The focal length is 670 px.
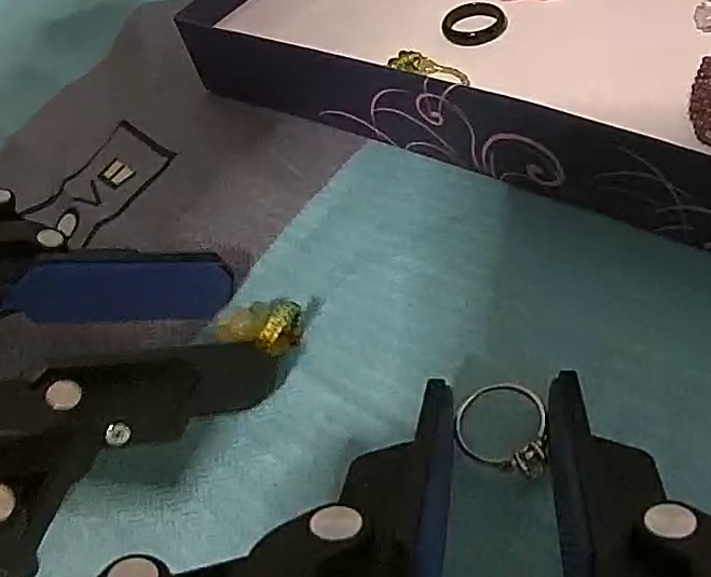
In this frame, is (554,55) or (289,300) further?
(554,55)

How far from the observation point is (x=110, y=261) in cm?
15.4

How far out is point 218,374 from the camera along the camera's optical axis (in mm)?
139

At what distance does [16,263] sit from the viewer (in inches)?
5.68

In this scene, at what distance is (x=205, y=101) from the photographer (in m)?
0.236

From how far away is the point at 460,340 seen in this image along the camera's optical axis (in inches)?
5.80

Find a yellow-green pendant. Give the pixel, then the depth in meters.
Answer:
(267, 326), 0.150 meters

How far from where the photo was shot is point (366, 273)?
0.548 feet

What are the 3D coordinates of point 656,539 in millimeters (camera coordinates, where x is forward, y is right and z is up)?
(71, 35, -32)

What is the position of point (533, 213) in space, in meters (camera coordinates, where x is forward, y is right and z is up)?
(0.162, 0.045, 0.019)

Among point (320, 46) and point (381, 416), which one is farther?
point (320, 46)

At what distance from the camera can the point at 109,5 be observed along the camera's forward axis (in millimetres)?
324

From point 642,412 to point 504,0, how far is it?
16.4 centimetres

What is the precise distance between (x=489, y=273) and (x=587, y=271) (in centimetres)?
2.4

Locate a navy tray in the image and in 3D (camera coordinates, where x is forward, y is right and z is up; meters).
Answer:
[600,180], at (0.144, 0.056, 0.025)

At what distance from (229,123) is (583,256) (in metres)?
0.133

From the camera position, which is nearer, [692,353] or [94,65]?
[692,353]

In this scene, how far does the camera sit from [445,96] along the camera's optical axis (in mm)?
156

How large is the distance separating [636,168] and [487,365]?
0.178ft

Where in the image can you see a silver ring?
(501, 428)
